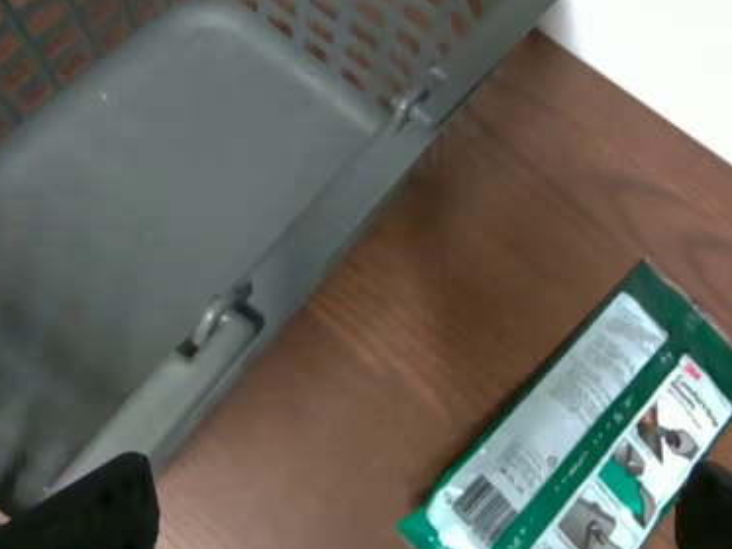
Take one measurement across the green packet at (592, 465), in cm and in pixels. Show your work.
Actual span: about 13.1 cm
Edge pixels: (519, 400), (655, 522)
Apparent span = sqrt((655 - 519)^2 + (522 - 400)^2) = 183 px
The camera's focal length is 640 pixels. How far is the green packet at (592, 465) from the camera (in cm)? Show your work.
Depth = focal length * actual span / apparent span = 640 * 13.1 / 183 = 45.8 cm
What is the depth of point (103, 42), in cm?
46.9
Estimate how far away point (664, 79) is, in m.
0.568
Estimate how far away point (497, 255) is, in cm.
51.8
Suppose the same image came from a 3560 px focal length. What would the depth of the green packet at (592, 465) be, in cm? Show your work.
Depth = focal length * actual span / apparent span = 3560 * 13.1 / 183 = 254.8 cm
